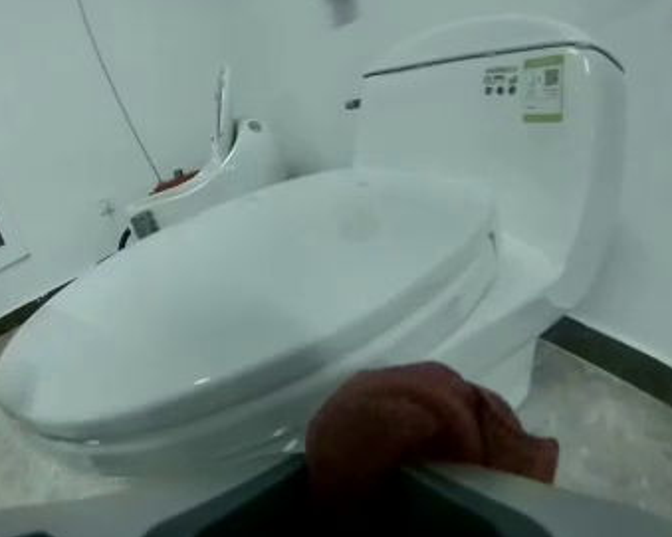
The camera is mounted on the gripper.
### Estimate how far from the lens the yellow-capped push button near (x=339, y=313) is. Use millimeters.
Not in frame

### Point to a dark red cloth.
(x=399, y=419)

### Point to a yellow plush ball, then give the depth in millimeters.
No yellow plush ball in this image

